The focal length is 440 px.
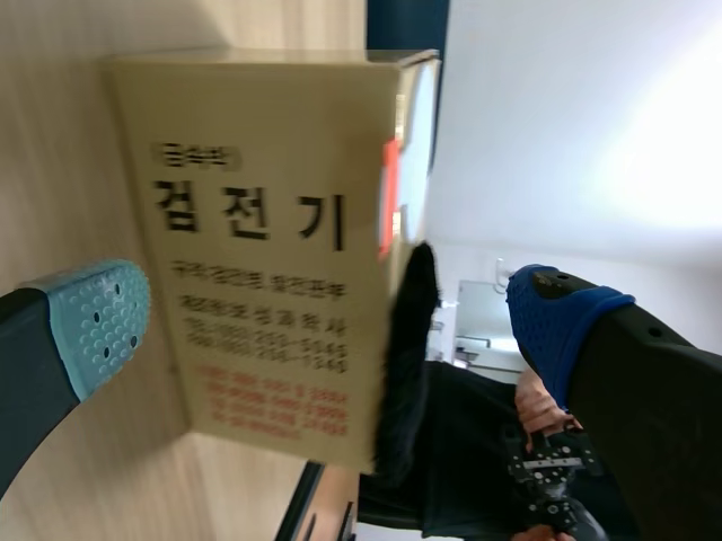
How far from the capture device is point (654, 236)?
2.129 metres

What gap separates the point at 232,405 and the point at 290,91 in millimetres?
145

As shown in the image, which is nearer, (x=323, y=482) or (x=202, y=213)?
(x=202, y=213)

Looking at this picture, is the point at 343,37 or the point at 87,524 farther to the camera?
the point at 343,37

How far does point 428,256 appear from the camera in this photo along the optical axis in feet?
0.621

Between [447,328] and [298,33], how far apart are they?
2516 millimetres

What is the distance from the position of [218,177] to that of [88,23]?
6.2 cm

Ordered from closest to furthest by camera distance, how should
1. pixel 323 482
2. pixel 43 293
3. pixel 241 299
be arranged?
1. pixel 43 293
2. pixel 241 299
3. pixel 323 482

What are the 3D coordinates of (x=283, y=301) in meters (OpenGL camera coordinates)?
(-0.033, -0.013, -0.173)

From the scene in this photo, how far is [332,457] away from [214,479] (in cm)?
10.1

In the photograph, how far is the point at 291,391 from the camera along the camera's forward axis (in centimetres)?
19.3

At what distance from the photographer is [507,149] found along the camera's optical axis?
1708 mm

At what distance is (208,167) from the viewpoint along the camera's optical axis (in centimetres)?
15.4

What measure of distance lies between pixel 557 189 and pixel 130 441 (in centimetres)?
199.7

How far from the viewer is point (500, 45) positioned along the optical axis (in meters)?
1.260

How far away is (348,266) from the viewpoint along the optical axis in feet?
0.520

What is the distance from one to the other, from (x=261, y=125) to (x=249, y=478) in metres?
0.263

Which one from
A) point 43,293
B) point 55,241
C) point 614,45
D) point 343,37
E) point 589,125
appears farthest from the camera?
point 589,125

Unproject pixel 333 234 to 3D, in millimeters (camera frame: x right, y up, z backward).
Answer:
(-12, 12, -154)

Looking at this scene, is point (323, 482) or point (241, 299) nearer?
point (241, 299)

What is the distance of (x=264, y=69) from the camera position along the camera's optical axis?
13.5 centimetres

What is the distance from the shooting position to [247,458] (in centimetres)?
30.2

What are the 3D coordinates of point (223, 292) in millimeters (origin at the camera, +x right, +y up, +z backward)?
(-58, -10, -178)
